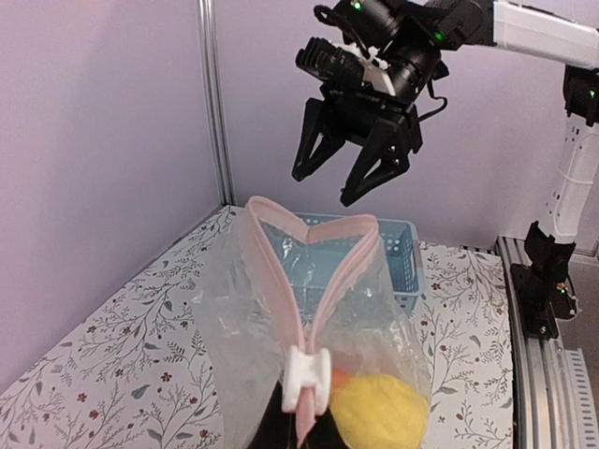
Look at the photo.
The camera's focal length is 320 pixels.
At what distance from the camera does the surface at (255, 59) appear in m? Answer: 0.691 m
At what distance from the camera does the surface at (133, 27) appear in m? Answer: 0.497 m
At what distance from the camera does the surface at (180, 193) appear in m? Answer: 0.735 m
